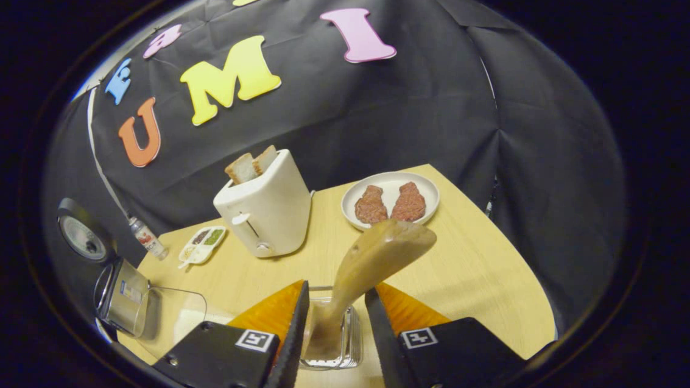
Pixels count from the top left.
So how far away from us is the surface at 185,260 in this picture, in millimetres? 374 mm.
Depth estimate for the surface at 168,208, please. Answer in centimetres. 60.1 cm.
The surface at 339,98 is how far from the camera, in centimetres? 51.6 cm.
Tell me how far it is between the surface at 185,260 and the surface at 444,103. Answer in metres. 0.962 m.
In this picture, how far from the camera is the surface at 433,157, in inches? 24.4 in.
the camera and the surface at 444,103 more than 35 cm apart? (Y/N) Y.
